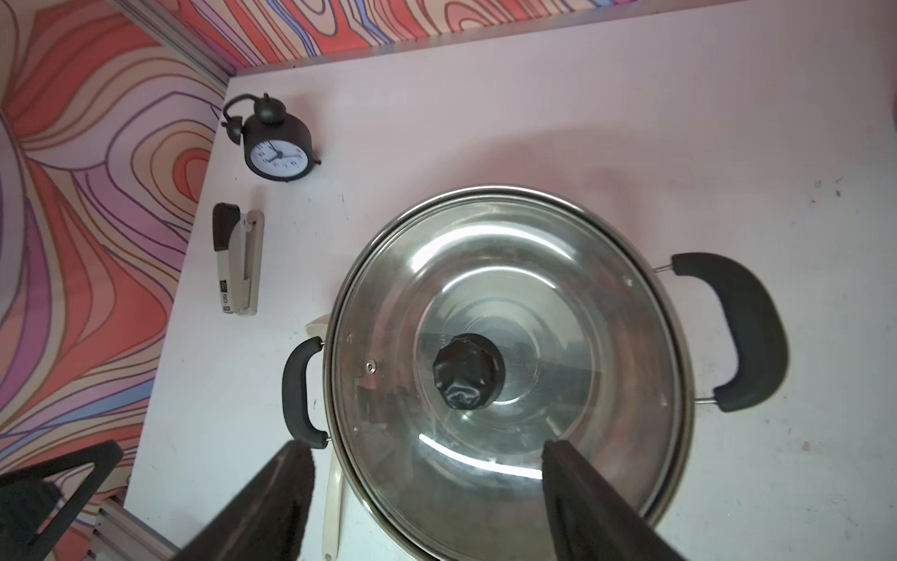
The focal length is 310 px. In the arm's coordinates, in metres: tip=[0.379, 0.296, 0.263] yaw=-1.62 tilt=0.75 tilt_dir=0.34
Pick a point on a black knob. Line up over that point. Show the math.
Black knob: pixel (468, 365)
Spot straight below the gripper: (520, 387)
Error right in the picture ≈ -0.013 m
Error up in the picture ≈ 0.023 m
Picture right, in the arm's axes = (cos(yaw), sin(yaw)) = (cos(-1.62), sin(-1.62)) = (-0.049, -0.999)
Picture up, in the arm's axes = (-sin(yaw), cos(yaw)) = (0.999, -0.049)
Move = error right × picture right + error up × picture up = -0.013 × (-0.049, -0.999) + 0.023 × (0.999, -0.049) = (0.024, 0.012) m
New position = tip + move = (0.379, 0.296) + (0.024, 0.012) = (0.403, 0.308) m
Distance to move = √(0.024² + 0.012²) = 0.027 m
Lined up already (within 0.02 m)? 0.027 ≥ 0.02, so no
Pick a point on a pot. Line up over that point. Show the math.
Pot: pixel (493, 316)
Spot straight below the gripper: (520, 387)
Error right in the picture ≈ -0.025 m
Error up in the picture ≈ 0.069 m
Picture right, in the arm's axes = (cos(yaw), sin(yaw)) = (cos(-1.62), sin(-1.62)) = (-0.049, -0.999)
Picture up, in the arm's axes = (-sin(yaw), cos(yaw)) = (0.999, -0.049)
Move = error right × picture right + error up × picture up = -0.025 × (-0.049, -0.999) + 0.069 × (0.999, -0.049) = (0.070, 0.022) m
New position = tip + move = (0.379, 0.296) + (0.070, 0.022) = (0.449, 0.318) m
Distance to move = √(0.070² + 0.022²) = 0.073 m
Lined up already (within 0.02 m)? 0.073 ≥ 0.02, so no
